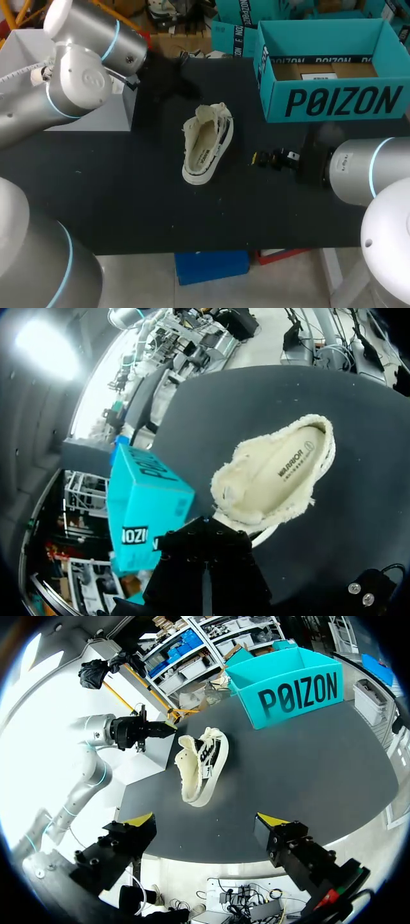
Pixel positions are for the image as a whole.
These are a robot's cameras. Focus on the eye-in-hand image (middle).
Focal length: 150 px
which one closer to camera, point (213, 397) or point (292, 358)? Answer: point (213, 397)
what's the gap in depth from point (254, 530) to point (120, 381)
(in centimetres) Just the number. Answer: 98.2
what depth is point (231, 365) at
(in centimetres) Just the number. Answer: 157.6
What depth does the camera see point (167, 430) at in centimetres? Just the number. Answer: 56.8
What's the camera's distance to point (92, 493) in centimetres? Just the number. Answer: 294.3
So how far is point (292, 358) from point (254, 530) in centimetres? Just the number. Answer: 106.1
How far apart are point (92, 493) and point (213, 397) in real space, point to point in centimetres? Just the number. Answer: 409.7
